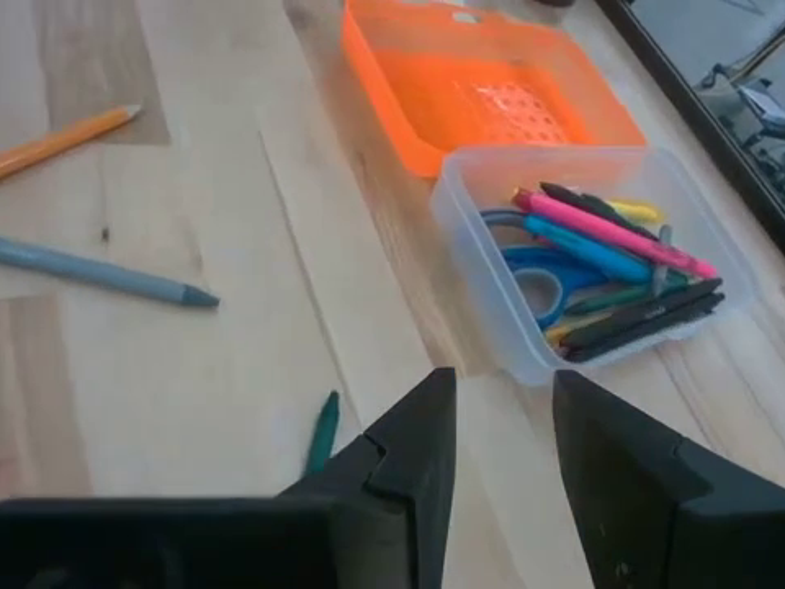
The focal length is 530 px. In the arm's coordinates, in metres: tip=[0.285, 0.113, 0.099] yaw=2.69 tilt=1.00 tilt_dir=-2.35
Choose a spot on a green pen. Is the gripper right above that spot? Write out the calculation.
Green pen: pixel (322, 434)
Where the gripper would land: (338, 500)
Gap right in the image ≈ -0.010 m
Gap up in the image ≈ 0.023 m
Image right, in the arm's axes = (cos(yaw), sin(yaw)) = (cos(2.69), sin(2.69)) = (-0.900, 0.436)
Image up, in the arm's axes = (-sin(yaw), cos(yaw)) = (-0.436, -0.900)
Move = gap right × image right + gap up × image up = -0.010 × (-0.900, 0.436) + 0.023 × (-0.436, -0.900) = (-0.001, -0.025) m
New position = tip + move = (0.285, 0.113) + (-0.001, -0.025) = (0.284, 0.088) m
Distance to move = √((-0.001)² + (-0.025)²) = 0.025 m
Lined up (within 0.02 m)? 0.025 ≥ 0.02, so no
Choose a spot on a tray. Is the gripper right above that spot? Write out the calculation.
Tray: pixel (471, 205)
Where the gripper would land: (338, 500)
Gap right in the image ≈ 0.040 m
Gap up in the image ≈ 0.137 m
Image right, in the arm's axes = (cos(yaw), sin(yaw)) = (cos(2.69), sin(2.69)) = (-0.900, 0.436)
Image up, in the arm's axes = (-sin(yaw), cos(yaw)) = (-0.436, -0.900)
Move = gap right × image right + gap up × image up = 0.040 × (-0.900, 0.436) + 0.137 × (-0.436, -0.900) = (-0.096, -0.106) m
New position = tip + move = (0.285, 0.113) + (-0.096, -0.106) = (0.189, 0.007) m
Distance to move = √((-0.096)² + (-0.106)²) = 0.143 m
Lined up (within 0.02 m)? 0.143 ≥ 0.02, so no
